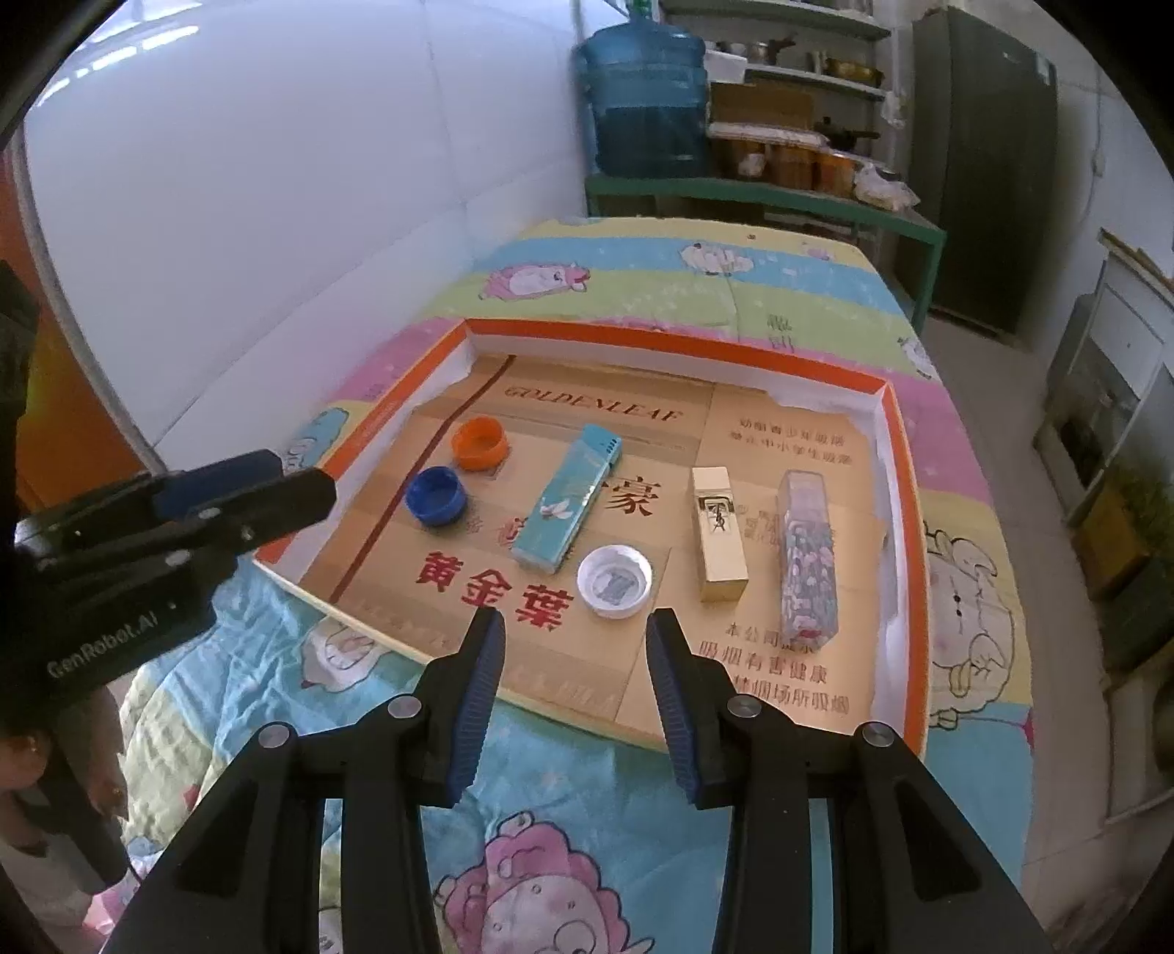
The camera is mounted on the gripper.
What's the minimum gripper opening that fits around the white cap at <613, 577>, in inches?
1.2

